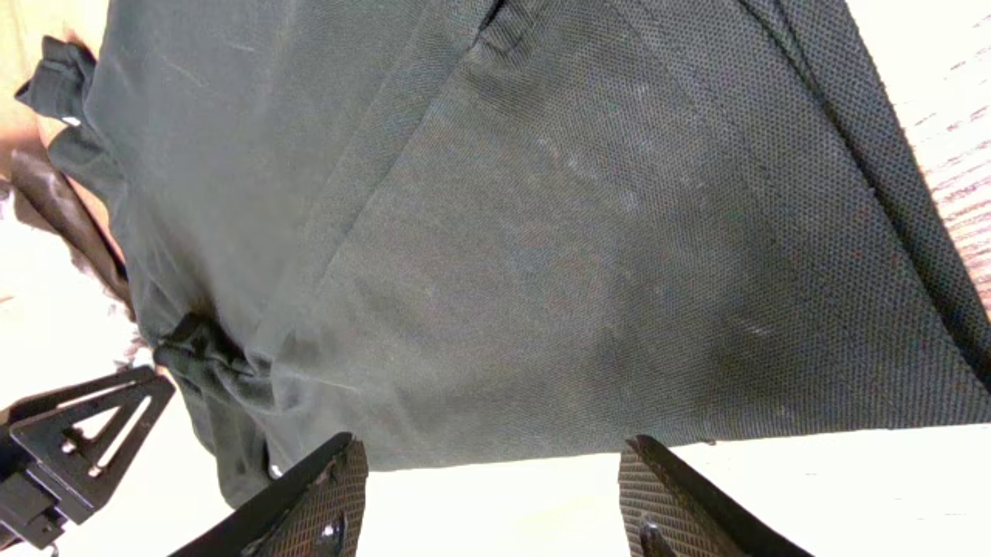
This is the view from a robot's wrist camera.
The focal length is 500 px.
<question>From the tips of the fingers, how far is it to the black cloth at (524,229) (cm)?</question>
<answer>Approximately 8.3 cm</answer>
